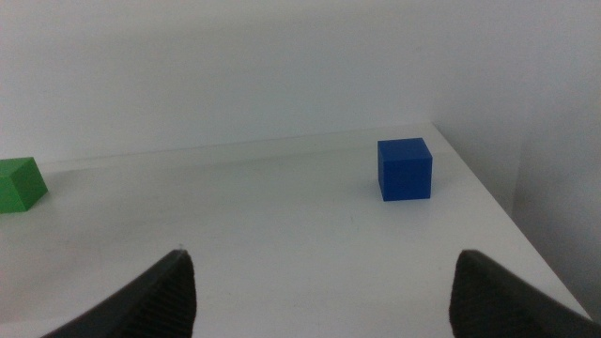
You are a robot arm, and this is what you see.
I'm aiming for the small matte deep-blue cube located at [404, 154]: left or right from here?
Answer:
right
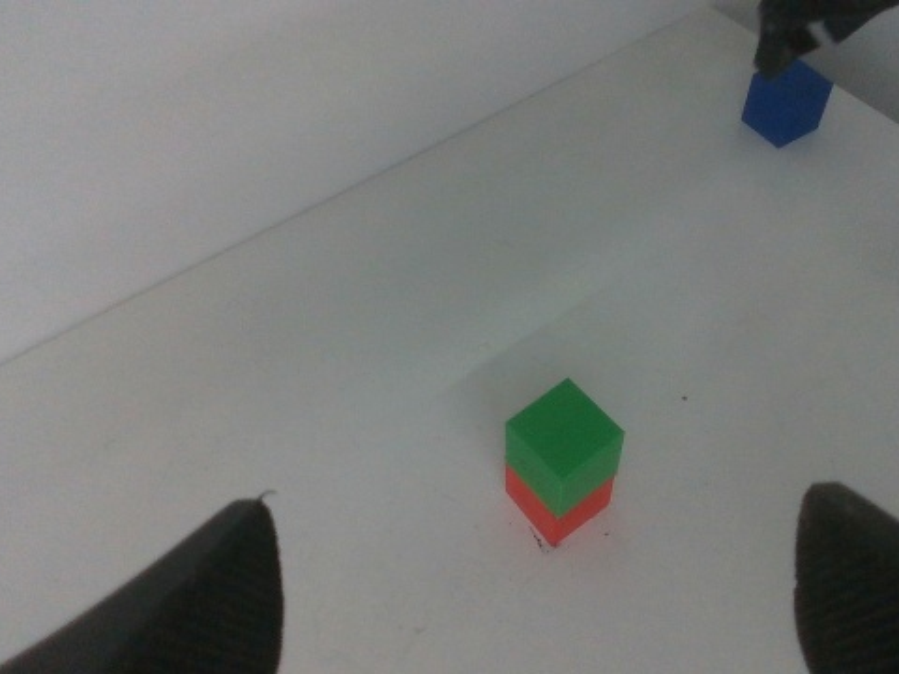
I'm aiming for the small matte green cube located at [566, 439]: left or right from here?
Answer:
right
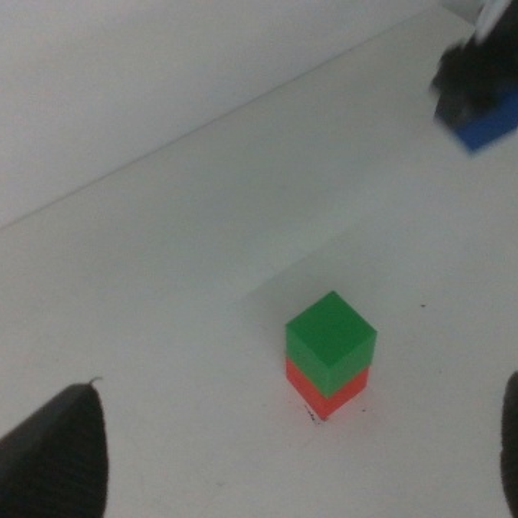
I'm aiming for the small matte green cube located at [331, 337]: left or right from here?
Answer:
right
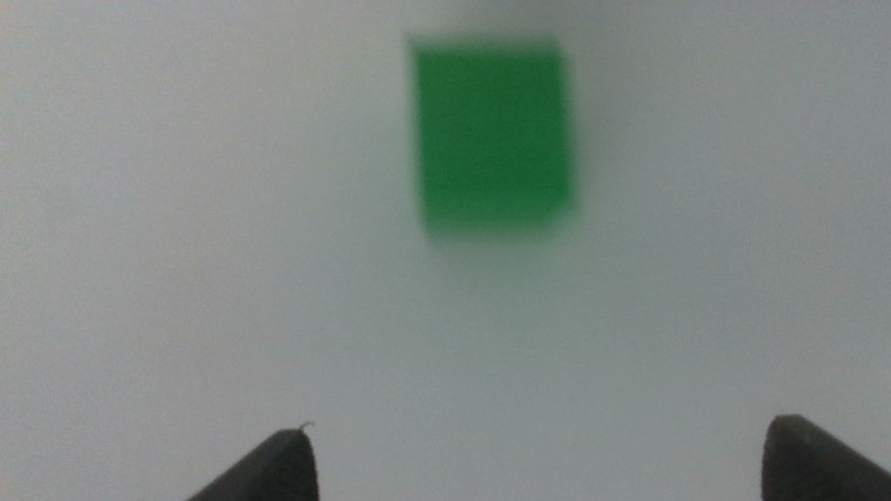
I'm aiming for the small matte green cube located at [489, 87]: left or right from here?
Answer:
left
